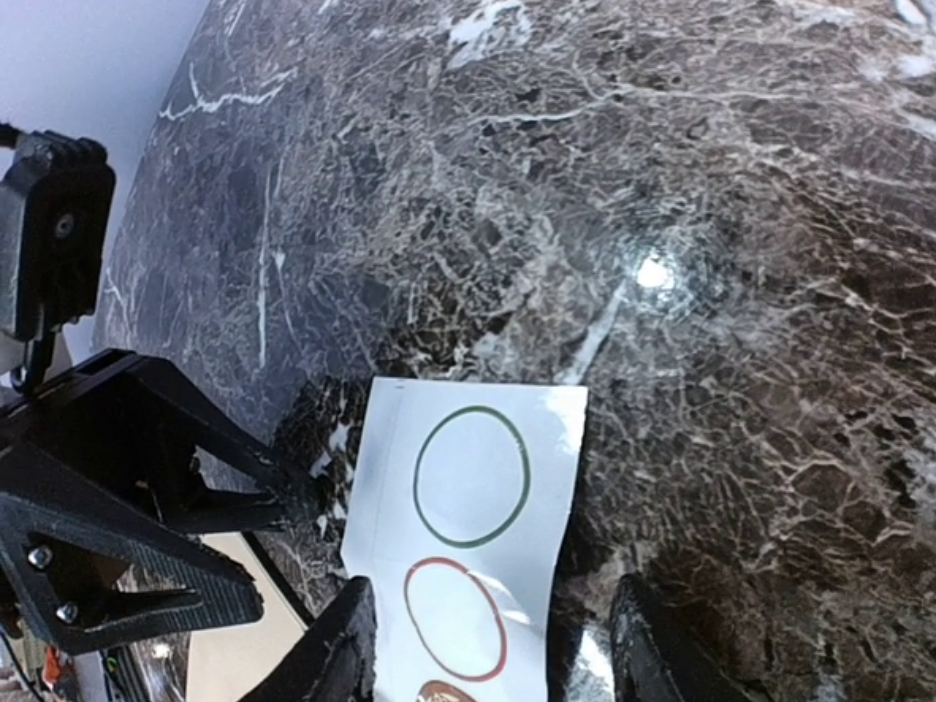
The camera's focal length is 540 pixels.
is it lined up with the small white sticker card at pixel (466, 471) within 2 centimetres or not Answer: Yes.
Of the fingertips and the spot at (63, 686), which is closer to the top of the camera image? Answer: The fingertips.
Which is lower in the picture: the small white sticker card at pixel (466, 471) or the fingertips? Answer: The fingertips.
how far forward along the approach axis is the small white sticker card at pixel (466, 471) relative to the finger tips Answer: 3.2 centimetres forward.
